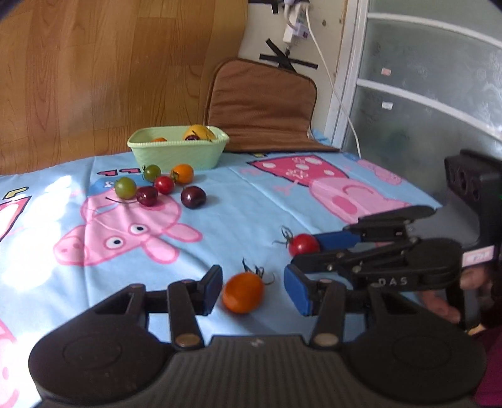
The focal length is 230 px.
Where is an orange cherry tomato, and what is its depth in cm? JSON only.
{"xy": [243, 292], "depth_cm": 15.6}
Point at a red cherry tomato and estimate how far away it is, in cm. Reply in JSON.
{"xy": [302, 245], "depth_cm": 21.0}
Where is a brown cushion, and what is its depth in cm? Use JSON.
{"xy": [263, 110], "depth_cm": 61.8}
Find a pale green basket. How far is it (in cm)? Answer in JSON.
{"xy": [178, 154], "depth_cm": 34.2}
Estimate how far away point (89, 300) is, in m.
0.138
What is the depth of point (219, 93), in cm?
52.7
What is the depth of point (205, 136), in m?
0.391
